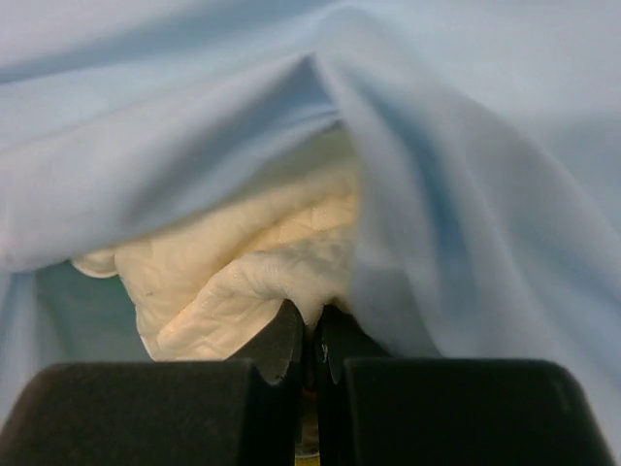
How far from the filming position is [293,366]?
0.07 m

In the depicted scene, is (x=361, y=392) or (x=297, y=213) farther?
(x=297, y=213)

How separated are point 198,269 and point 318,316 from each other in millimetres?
58

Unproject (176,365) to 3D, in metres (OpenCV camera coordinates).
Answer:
(-0.012, 0.011, 0.033)

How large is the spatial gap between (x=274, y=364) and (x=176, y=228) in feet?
0.31

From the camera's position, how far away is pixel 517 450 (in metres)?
0.03

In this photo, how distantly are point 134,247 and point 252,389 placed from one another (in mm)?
135

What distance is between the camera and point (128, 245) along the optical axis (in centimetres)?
15.4

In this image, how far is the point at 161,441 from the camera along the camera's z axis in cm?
3.0

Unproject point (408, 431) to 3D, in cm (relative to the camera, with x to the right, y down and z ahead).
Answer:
(0.7, 1.6, 3.0)

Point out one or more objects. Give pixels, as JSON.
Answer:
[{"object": "cream pillow", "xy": [243, 256]}, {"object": "blue cloth", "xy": [456, 224]}]

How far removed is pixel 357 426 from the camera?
3.2 centimetres

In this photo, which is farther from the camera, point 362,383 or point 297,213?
point 297,213

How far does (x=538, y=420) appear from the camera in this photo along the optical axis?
0.100 ft

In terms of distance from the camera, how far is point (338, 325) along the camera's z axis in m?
0.10

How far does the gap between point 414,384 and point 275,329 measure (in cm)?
7.0

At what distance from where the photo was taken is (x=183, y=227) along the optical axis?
150 mm
